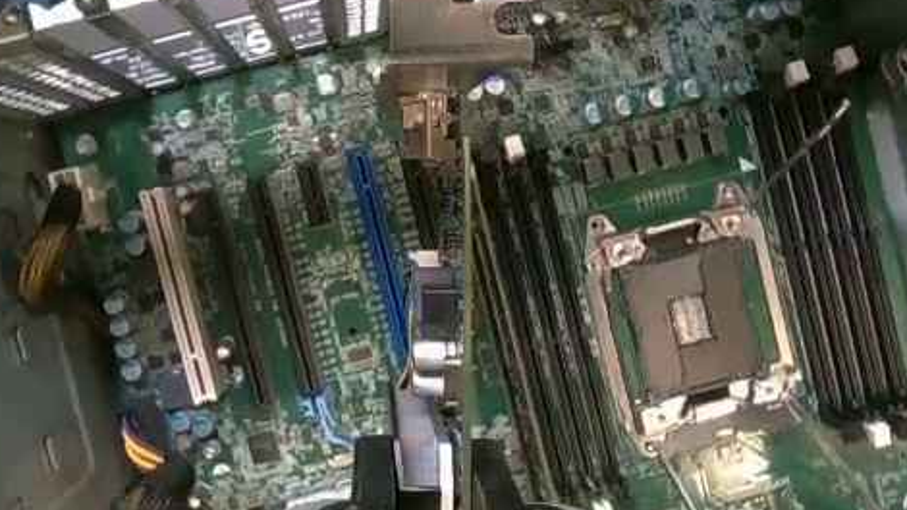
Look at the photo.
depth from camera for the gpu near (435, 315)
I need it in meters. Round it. 0.15 m.
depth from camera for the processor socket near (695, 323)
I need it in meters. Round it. 0.31 m.
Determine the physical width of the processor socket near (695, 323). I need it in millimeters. Something like 76 mm.
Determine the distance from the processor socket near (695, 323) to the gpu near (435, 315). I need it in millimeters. ~203 mm
